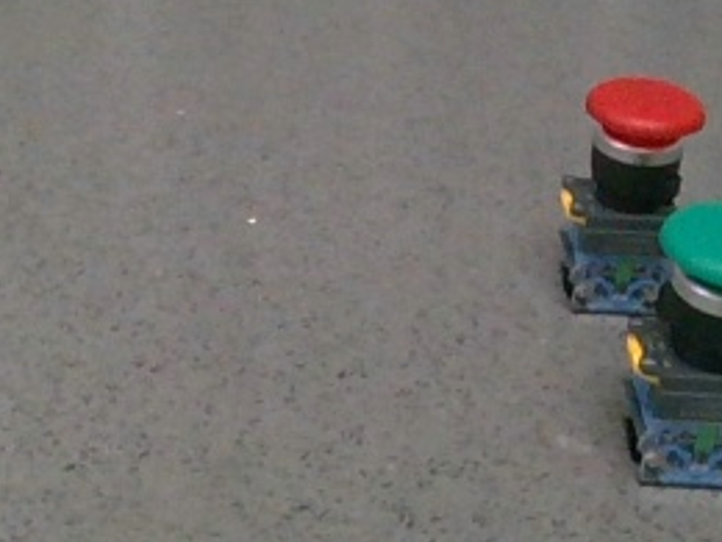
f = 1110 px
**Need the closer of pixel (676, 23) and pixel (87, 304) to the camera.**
Pixel (87, 304).

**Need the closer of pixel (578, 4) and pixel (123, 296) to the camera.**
Pixel (123, 296).

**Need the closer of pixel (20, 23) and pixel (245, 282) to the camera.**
Pixel (245, 282).

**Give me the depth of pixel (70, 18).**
60.3 cm.

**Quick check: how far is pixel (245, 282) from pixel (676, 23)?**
35.6 cm.

